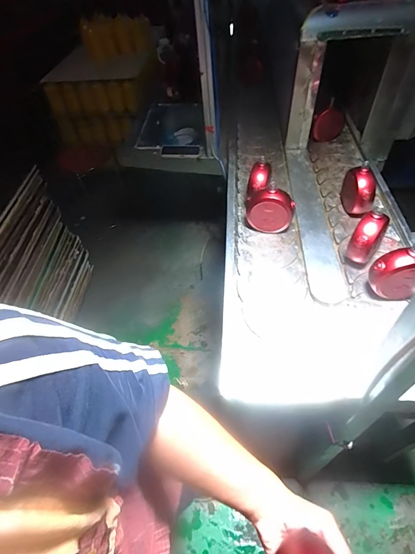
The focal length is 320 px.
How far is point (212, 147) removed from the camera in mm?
1258

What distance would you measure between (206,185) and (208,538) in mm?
1671

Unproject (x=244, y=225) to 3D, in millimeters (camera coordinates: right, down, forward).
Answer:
(116, -160, 995)

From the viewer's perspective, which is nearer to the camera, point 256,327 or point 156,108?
point 256,327

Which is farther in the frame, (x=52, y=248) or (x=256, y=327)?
(x=52, y=248)

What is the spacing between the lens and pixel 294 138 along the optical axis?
1.23m

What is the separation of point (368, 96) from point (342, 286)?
75.7 centimetres

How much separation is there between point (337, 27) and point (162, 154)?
723 mm

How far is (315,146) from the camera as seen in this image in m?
1.25

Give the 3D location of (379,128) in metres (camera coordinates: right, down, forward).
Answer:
(0.642, -0.555, 1.196)

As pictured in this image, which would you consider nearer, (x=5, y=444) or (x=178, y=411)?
(x=5, y=444)

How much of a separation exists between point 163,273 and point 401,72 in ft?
4.25

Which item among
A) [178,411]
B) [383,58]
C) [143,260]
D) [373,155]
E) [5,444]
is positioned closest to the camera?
[5,444]

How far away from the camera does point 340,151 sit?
4.064ft

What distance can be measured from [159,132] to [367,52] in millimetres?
939

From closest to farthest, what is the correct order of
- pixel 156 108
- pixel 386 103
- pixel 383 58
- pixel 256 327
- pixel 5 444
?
pixel 5 444 → pixel 256 327 → pixel 383 58 → pixel 386 103 → pixel 156 108

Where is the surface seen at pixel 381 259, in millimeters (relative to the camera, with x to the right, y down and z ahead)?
(404, -40, 742)

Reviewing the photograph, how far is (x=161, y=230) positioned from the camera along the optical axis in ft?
6.48

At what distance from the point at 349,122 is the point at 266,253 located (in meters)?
0.84

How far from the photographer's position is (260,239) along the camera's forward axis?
965 millimetres

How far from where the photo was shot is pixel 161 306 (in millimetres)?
1620

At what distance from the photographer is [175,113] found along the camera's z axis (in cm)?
155.0

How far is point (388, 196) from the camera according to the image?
1037 millimetres
